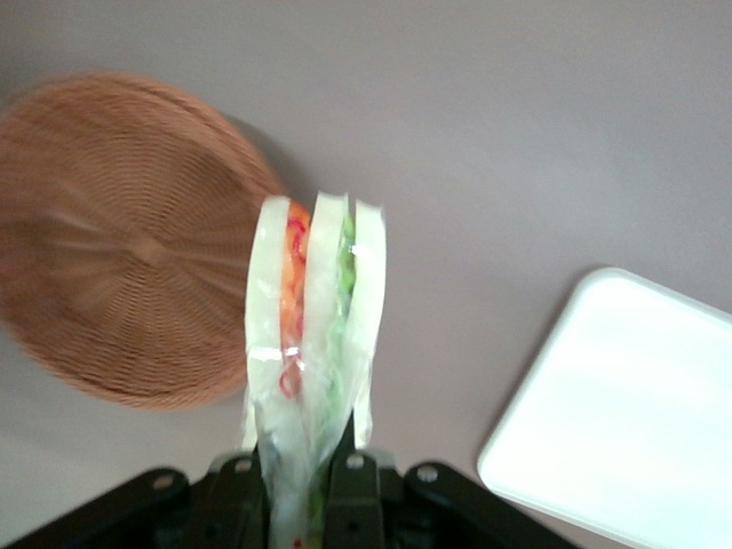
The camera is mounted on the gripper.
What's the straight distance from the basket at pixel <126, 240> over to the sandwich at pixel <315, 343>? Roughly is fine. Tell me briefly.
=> Looks like 37 cm.
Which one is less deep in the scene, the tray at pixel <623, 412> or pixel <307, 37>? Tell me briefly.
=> Pixel <307, 37>, by the look of it.
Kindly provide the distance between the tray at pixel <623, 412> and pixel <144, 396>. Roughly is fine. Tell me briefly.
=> That's roughly 48 cm.
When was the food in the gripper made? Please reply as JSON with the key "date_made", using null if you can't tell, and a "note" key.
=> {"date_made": null, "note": "The photo doesn't show when it was made."}
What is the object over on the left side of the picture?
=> A round woven basket
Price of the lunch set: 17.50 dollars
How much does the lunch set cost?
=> 17.50 dollars
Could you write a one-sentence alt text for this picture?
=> A black gripper holds up a wrapped item of food above a plain grey surface.
